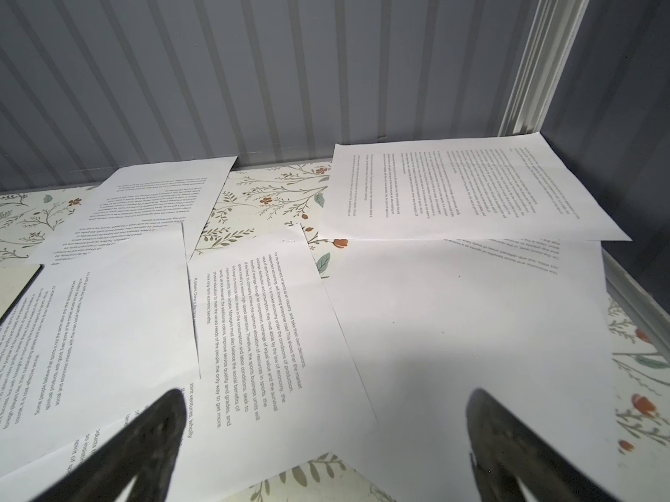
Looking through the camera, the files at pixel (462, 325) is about 22.4 centimetres away.
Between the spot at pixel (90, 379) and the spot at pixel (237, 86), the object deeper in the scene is the spot at pixel (237, 86).
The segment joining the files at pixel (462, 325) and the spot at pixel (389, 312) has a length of 5.6 centimetres.
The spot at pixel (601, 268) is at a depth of 24.9 centimetres.
